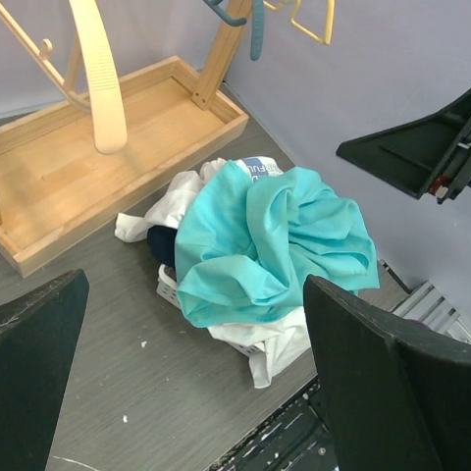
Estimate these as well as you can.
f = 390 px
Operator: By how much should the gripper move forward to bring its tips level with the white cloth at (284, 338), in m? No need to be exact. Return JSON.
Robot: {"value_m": 0.16}
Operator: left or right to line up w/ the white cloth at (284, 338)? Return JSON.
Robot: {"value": "right"}
